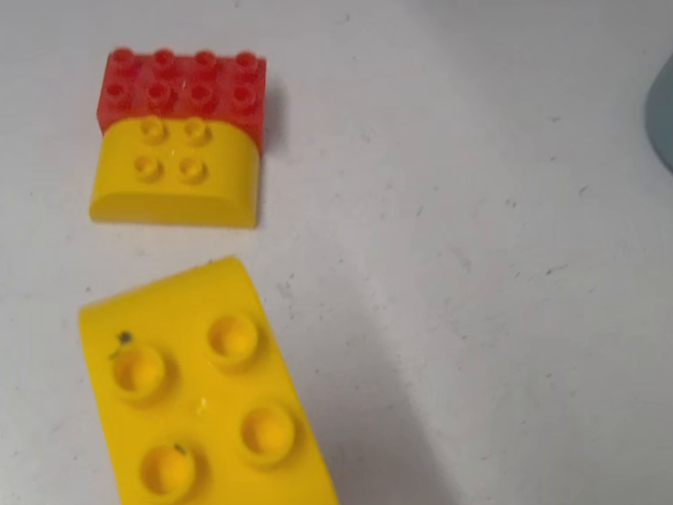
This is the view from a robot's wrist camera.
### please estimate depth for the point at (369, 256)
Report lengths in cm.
22.4 cm

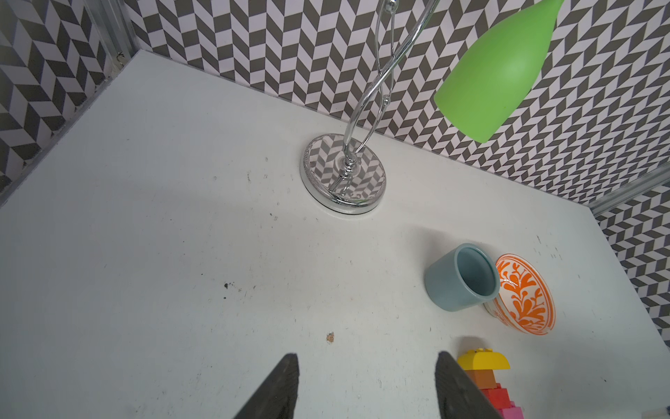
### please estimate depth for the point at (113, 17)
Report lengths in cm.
33.8 cm

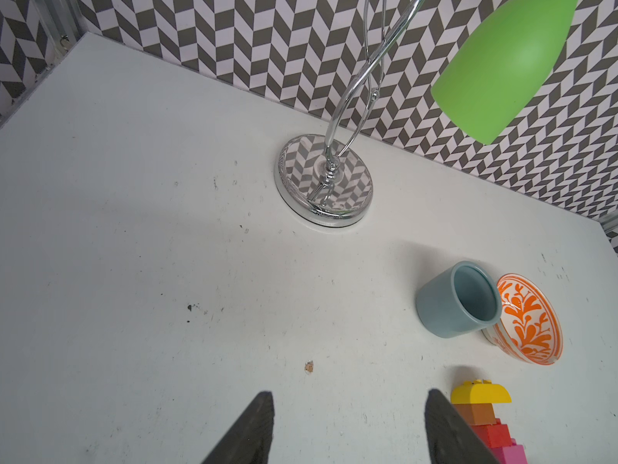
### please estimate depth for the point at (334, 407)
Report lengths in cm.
25.2 cm

